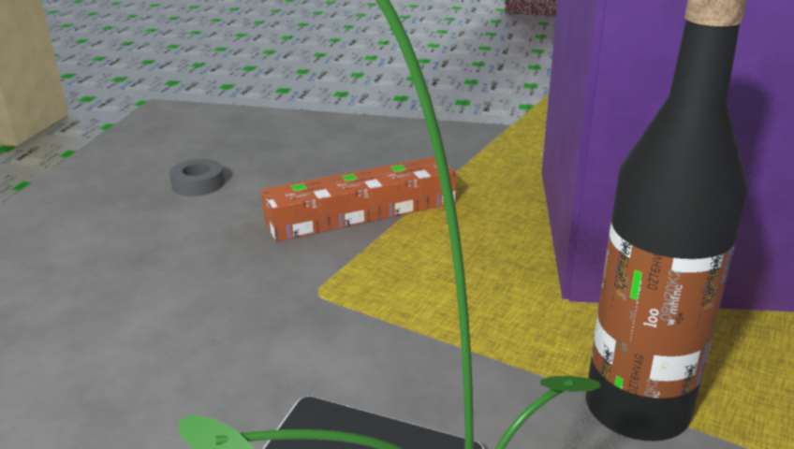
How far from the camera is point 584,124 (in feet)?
1.956

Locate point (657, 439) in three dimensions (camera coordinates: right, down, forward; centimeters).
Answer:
(18.2, 15.0, 52.9)

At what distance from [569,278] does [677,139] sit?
0.249 m

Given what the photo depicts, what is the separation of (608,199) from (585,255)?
56mm

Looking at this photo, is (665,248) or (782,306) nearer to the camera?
(665,248)

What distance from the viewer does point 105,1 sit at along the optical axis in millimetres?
4402

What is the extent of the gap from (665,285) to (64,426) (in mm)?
427

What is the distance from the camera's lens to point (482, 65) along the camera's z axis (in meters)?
3.298

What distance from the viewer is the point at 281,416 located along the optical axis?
554mm

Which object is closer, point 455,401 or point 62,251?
point 455,401

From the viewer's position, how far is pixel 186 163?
2.928ft

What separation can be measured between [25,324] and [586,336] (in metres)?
0.478

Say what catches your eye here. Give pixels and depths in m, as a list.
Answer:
- box (352,198): 0.781 m

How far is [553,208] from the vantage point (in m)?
0.767

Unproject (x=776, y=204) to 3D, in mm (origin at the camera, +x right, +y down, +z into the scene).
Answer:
(305, -16, 610)

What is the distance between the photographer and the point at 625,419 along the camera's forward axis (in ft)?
1.728

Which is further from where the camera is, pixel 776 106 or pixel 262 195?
pixel 262 195

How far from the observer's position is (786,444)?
0.526 m
